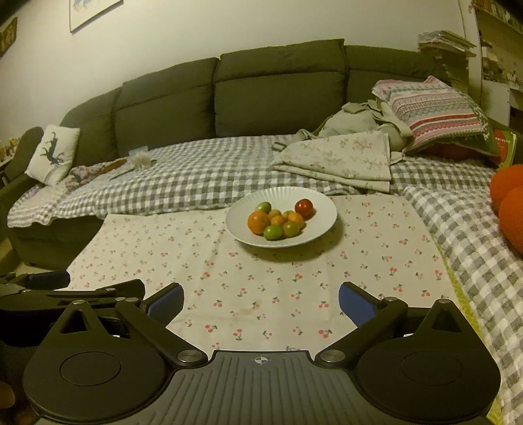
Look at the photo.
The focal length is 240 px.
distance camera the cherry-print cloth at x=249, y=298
348 mm
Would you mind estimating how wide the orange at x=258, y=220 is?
36 mm
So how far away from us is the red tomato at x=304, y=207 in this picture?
463 mm
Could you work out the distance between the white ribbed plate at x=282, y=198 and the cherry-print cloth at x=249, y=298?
256 mm
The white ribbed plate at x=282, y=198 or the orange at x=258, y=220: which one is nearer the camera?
the orange
